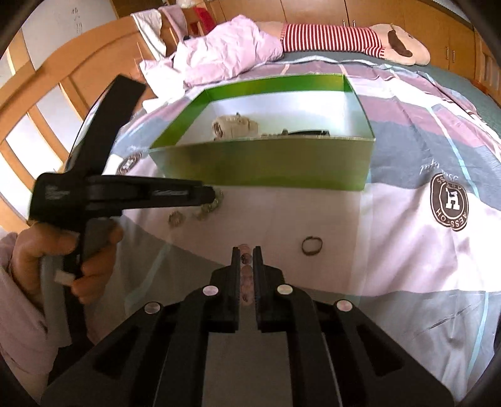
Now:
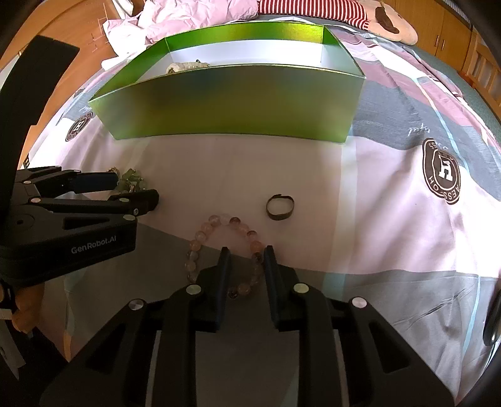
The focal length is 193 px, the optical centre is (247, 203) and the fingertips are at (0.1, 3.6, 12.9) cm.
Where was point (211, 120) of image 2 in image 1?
[255, 177]
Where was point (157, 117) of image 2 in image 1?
[208, 170]
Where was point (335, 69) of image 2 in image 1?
[352, 133]
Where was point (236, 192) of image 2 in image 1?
[278, 235]
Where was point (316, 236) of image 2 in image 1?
[338, 268]
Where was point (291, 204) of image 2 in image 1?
[320, 244]
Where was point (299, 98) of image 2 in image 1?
[325, 161]
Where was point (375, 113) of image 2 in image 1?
[391, 156]
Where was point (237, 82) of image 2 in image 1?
[277, 150]
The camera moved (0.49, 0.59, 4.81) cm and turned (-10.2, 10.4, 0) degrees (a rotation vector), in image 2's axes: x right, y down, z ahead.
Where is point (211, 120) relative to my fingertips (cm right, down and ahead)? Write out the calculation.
Same point in image 1: (255, 177)
Lens distortion: too large to triangulate
Depth ≈ 16.3 cm
Right of the camera ≈ -3.3 cm
Down from the camera ≈ -7.6 cm
From the fingertips = (right, down, depth) - fingertips = (-3.3, -7.6, 16.3) - (0.1, 3.6, 12.9) = (-3.4, -11.2, 3.4) cm
Between the fingers? no
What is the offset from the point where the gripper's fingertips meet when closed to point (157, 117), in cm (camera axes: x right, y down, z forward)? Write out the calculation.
Same point in image 1: (208, 170)
Lens distortion: too large to triangulate
Depth ≈ 16.4 cm
Right of the camera ≈ -9.0 cm
Down from the camera ≈ -8.7 cm
From the fingertips = (right, down, depth) - fingertips = (-9.0, -8.7, 16.4) - (0.1, 3.6, 12.9) = (-9.1, -12.3, 3.5) cm
Between the fingers? no
